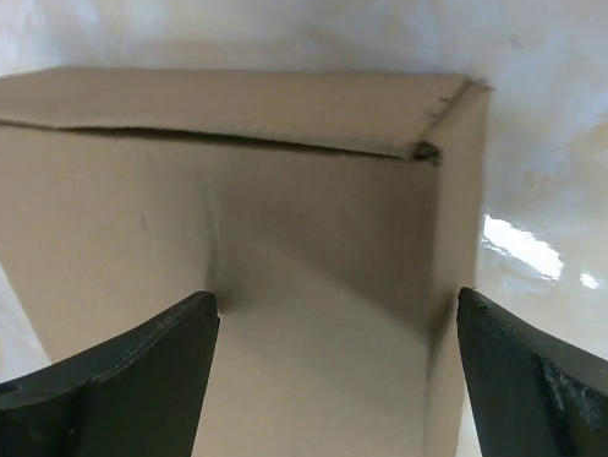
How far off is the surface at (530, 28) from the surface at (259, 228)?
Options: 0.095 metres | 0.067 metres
0.095 metres
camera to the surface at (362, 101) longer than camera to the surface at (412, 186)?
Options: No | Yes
Yes
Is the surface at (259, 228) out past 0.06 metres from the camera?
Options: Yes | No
Yes
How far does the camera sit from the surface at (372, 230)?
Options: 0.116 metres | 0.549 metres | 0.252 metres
0.116 metres
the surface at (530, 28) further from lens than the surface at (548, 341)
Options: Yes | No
Yes
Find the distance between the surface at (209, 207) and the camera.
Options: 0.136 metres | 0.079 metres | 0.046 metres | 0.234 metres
0.136 metres
